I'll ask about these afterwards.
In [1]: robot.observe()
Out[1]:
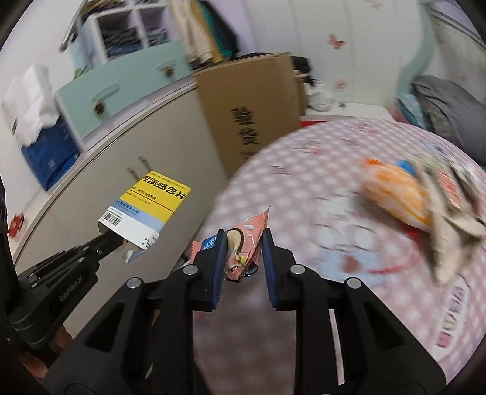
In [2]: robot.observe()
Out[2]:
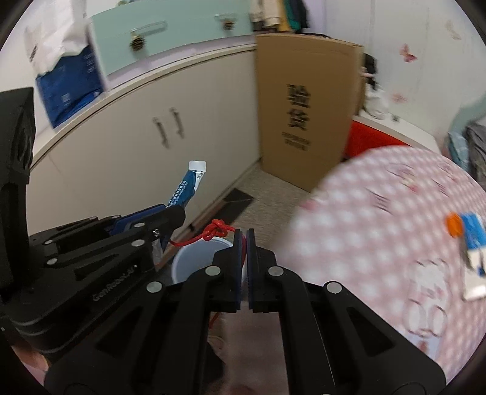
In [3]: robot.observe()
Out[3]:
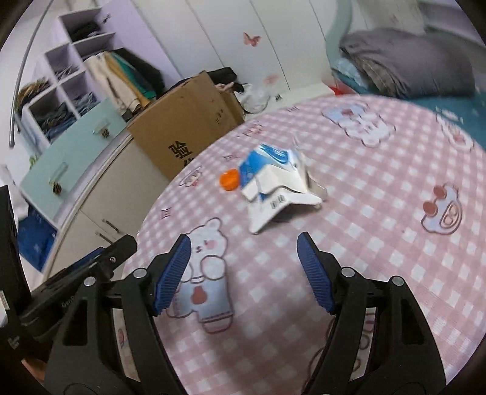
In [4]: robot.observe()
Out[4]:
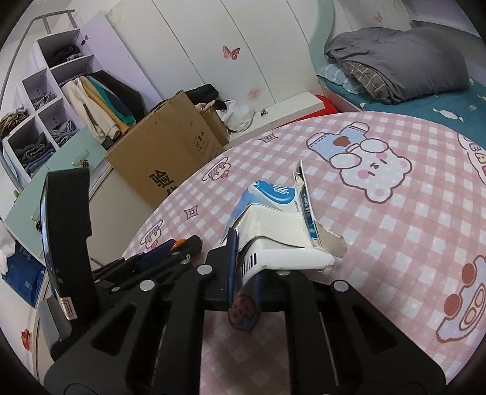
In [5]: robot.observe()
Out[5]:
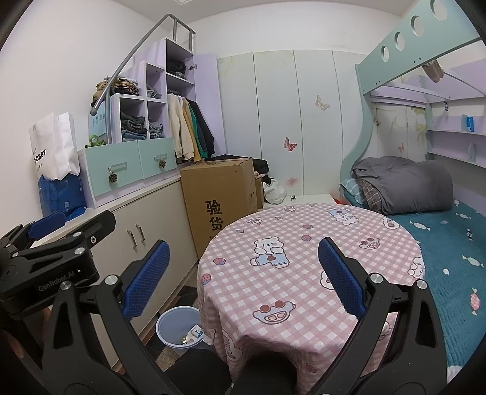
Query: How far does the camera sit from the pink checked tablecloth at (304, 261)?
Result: 367 millimetres
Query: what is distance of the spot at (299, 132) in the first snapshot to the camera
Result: 339 millimetres
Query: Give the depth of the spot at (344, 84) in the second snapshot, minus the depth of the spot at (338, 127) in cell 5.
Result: -976 millimetres
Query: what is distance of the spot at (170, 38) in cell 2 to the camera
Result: 476 millimetres
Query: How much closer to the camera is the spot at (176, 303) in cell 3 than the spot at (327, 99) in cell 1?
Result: 934 millimetres
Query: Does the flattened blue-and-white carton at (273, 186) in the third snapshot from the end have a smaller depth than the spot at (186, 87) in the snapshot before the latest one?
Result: Yep
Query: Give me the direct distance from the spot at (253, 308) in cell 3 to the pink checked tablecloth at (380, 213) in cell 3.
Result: 137 millimetres
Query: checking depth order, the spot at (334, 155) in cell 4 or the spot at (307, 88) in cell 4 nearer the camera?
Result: The spot at (334, 155) in cell 4
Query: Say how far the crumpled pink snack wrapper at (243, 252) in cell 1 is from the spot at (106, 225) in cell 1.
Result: 110 millimetres
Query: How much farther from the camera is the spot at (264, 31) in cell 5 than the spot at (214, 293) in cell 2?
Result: 1360 millimetres
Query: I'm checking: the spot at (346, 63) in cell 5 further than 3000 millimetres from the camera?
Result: Nope
